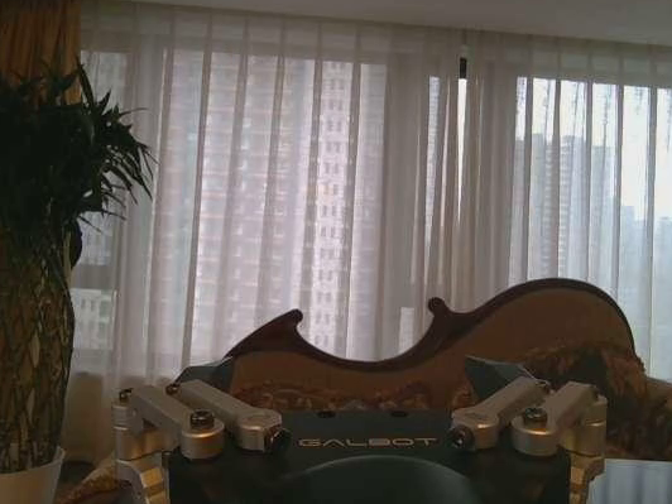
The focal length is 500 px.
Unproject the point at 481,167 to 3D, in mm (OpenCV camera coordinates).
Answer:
(776, -452, 2663)

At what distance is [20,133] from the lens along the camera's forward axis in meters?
1.632

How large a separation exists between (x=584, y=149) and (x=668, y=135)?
0.484 meters

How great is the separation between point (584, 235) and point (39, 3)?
9.839 ft

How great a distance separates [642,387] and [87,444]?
8.054 feet

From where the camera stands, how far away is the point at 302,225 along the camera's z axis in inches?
100.51

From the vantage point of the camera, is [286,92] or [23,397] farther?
[286,92]

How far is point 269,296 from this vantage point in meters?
2.524

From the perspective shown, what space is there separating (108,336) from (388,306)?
1.430m

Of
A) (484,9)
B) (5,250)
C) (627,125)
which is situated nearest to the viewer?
(5,250)

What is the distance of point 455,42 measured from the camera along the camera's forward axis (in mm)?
2670

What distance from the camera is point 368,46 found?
2.623m

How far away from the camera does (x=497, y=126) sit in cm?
268.1

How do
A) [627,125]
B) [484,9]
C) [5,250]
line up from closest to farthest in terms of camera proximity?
[5,250] < [484,9] < [627,125]

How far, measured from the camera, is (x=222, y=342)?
8.181ft

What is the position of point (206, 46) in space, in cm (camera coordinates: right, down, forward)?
(-67.3, -107.1, 256.3)

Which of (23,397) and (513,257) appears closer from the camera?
(23,397)

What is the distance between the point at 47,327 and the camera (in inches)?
68.92

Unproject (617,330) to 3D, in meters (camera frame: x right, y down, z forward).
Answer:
(1.086, 0.303, 1.934)

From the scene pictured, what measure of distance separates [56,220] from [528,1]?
6.984 ft

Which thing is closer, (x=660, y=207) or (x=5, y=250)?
(x=5, y=250)

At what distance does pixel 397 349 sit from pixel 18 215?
1766mm

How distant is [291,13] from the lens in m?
2.436
